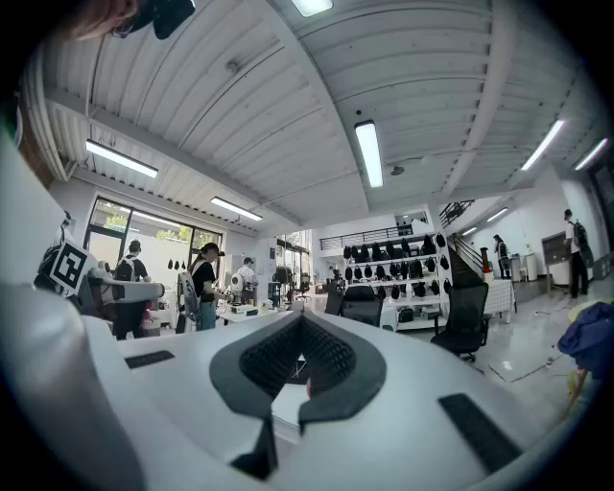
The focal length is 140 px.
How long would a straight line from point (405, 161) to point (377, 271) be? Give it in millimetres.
It's about 1988 millimetres.
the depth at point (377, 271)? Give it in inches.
Close to 101.0 inches.
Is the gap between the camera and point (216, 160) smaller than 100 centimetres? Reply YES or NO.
NO.
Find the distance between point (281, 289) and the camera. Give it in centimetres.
Its depth is about 536.6 centimetres.
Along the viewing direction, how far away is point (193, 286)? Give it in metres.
Around 1.221 metres.
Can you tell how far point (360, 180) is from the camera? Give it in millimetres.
Maybe 2220 millimetres.
